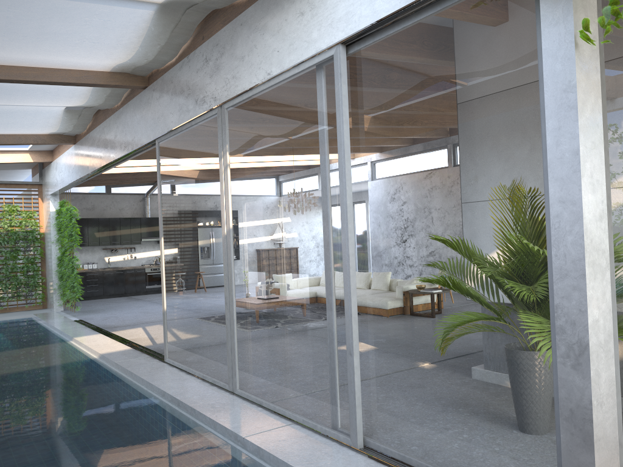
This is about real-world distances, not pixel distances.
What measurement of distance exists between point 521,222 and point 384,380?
1425mm

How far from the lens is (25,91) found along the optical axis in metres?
6.94

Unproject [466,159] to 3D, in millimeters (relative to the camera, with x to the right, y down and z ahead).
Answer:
(839, -399, 2910)

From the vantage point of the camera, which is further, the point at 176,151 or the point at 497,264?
the point at 176,151

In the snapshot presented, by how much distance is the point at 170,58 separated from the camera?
19.8 feet

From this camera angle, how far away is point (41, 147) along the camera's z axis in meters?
11.8

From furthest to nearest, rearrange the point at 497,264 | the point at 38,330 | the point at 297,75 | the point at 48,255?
the point at 48,255
the point at 38,330
the point at 297,75
the point at 497,264

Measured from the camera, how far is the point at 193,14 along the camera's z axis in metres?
5.26

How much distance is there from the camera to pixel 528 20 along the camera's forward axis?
2.59 meters

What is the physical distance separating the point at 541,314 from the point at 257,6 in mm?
3362

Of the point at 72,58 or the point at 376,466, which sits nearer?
the point at 376,466

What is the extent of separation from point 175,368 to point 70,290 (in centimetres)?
649

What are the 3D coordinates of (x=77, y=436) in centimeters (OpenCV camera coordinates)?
(-186, 161, 429)

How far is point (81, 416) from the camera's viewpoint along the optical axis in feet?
15.7

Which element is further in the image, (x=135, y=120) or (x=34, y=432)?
(x=135, y=120)

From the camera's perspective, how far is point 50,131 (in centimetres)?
945

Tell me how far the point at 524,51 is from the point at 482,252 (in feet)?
3.34

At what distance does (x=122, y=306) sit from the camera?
42.6ft

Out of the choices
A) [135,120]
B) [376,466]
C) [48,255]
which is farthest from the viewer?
[48,255]

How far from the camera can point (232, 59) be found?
489cm

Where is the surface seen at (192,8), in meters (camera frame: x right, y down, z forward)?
(-1.13, -2.13, 5.10)

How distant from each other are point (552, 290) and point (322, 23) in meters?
2.38

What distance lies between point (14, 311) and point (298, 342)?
11315 millimetres
